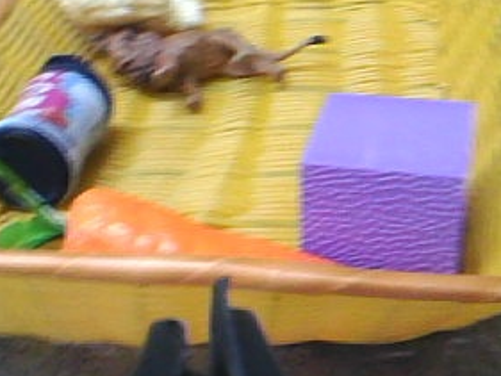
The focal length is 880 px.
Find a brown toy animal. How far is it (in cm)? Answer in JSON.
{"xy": [180, 61], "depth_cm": 50.7}
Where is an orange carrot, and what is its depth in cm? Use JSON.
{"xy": [109, 221], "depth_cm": 34.3}
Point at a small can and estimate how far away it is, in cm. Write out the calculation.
Pixel: (57, 120)
Edge pixels: (17, 106), (83, 163)
Apparent size = √((83 - 17)² + (163 - 106)²) = 87 px
True size ≈ 4.1 cm
Distance from the camera = focal length · true size / apparent size = 880 · 4.1 / 87 = 41.5 cm
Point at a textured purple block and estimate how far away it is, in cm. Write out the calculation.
Pixel: (386, 164)
Edge pixels: (304, 175), (465, 189)
Apparent size = √((465 - 304)² + (189 - 175)²) = 162 px
True size ≈ 5.7 cm
Distance from the camera = focal length · true size / apparent size = 880 · 5.7 / 162 = 31.0 cm
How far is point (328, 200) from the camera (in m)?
0.330
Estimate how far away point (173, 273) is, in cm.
28.5
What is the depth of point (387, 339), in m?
0.321
